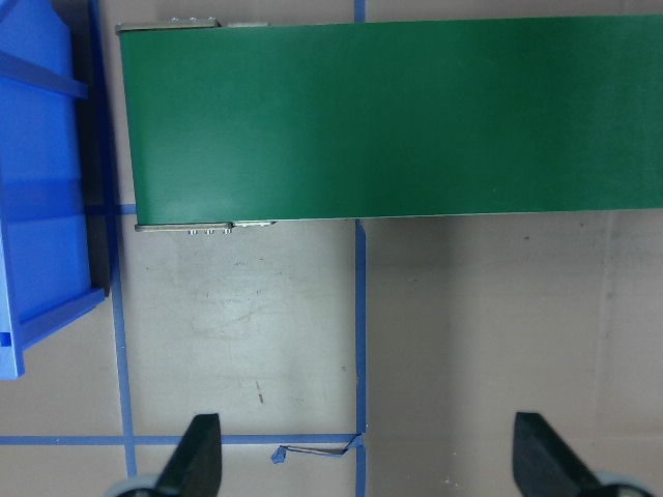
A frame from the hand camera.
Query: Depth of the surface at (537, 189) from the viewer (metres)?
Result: 0.386 meters
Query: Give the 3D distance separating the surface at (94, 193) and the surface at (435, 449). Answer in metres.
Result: 0.424 meters
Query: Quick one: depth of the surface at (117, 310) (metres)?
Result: 0.474 meters
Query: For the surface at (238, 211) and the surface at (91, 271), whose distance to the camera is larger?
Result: the surface at (91, 271)
